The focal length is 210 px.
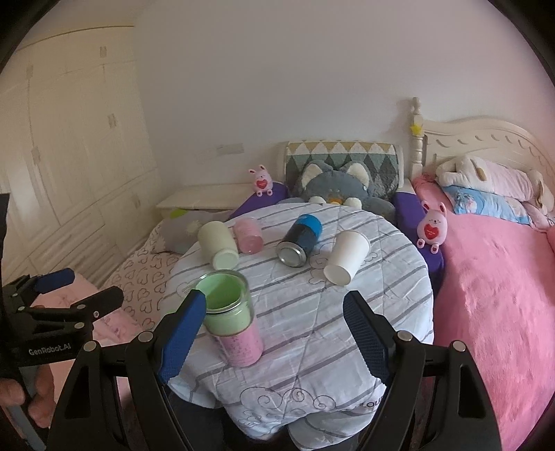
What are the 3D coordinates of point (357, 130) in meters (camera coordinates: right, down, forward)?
(0.511, -0.651, 1.116)

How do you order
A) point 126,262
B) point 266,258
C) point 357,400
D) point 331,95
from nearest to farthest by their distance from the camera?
point 357,400 → point 266,258 → point 331,95 → point 126,262

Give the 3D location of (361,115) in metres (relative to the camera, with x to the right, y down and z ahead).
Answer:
(0.522, -0.729, 1.053)

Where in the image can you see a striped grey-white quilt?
[347, 288]

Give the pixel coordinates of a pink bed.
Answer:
(496,278)

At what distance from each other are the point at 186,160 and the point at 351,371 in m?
1.979

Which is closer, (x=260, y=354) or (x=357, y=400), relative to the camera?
(x=357, y=400)

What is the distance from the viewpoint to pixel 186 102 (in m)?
1.413

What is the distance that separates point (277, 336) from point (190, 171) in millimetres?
1866

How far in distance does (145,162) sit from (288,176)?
151.9 centimetres

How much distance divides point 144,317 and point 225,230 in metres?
0.791

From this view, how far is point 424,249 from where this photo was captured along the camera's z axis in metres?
0.588

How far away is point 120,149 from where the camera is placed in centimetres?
146.7

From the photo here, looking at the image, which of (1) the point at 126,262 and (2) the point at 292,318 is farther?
(1) the point at 126,262

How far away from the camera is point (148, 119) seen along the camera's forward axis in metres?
1.618

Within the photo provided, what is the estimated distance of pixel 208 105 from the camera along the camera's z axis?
1374 mm

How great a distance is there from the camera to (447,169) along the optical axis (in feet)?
2.844

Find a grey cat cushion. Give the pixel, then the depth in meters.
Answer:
(333, 184), 1.021 meters

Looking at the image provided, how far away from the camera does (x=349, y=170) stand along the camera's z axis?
1011 millimetres

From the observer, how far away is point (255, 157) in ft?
4.924
